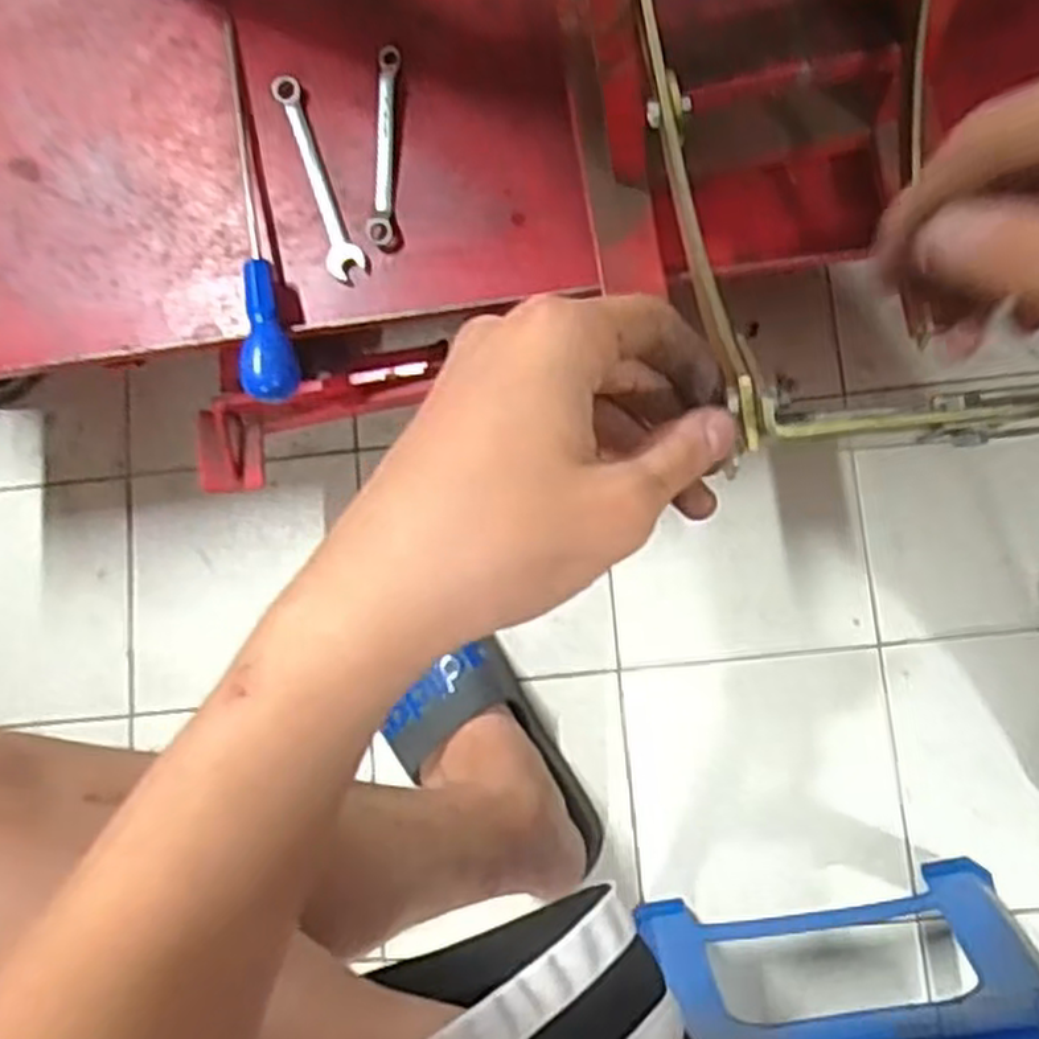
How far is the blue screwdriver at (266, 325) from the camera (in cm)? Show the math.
Opposite edges: (231, 24), (249, 397)
Physical size parallel to the image plane: about 23.9 cm
Size in pixels = sqrt((249 - 231)^2 + (397 - 24)^2) = 373 px
Focal length: about 970 px
Depth = focal length * physical size / size in pixels = 970 * 23.9 / 373 = 62.2 cm
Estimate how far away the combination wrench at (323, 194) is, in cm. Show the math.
Opposite edges: (275, 78), (353, 282)
Physical size parallel to the image plane: about 14.4 cm
Size in pixels = sqrt((353 - 275)^2 + (282 - 78)^2) = 218 px
Depth = focal length * physical size / size in pixels = 970 * 14.4 / 218 = 64.1 cm
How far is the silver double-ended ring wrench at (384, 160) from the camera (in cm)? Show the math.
Opposite edges: (384, 45), (383, 252)
Physical size parallel to the image plane: about 13.5 cm
Size in pixels = sqrt((384 - 383)^2 + (252 - 45)^2) = 207 px
Depth = focal length * physical size / size in pixels = 970 * 13.5 / 207 = 63.3 cm
